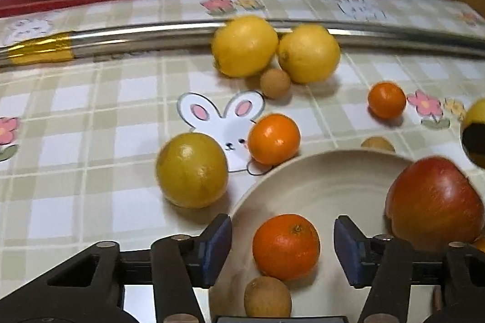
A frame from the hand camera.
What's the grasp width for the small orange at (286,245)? The true width of the small orange at (286,245) is 37 mm.
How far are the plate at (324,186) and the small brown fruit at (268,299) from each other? The distance separating the plate at (324,186) and the small brown fruit at (268,299) is roughly 95 mm.
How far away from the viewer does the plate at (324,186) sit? Relative to the camera, the plate at (324,186) sits at a depth of 232 mm.
